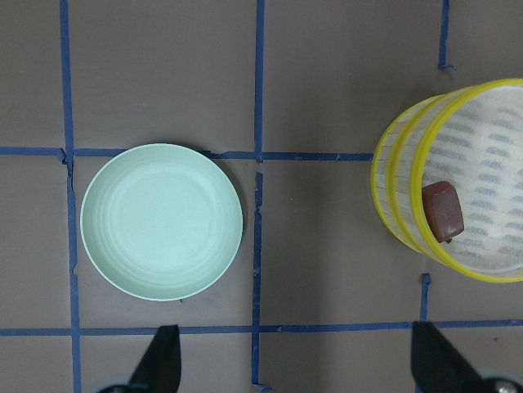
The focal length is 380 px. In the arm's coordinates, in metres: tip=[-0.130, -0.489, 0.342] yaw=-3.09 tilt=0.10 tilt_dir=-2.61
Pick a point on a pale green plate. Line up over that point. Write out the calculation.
Pale green plate: at (161, 223)
Spot straight below the gripper: (251, 223)
Gap right in the image ≈ -0.119 m
Gap up in the image ≈ 0.005 m
Image right, in the arm's axes = (cos(yaw), sin(yaw)) = (cos(-3.09), sin(-3.09)) = (-0.999, -0.052)
Image up, in the arm's axes = (-sin(yaw), cos(yaw)) = (0.052, -0.999)
Move = gap right × image right + gap up × image up = -0.119 × (-0.999, -0.052) + 0.005 × (0.052, -0.999) = (0.119, 0.001) m
Target = tip + move = (-0.130, -0.489) + (0.119, 0.001) = (-0.011, -0.488) m
Length of the move = √(0.119² + 0.001²) = 0.119 m
Lined up already (within 0.02 m)? 0.119 ≥ 0.02, so no
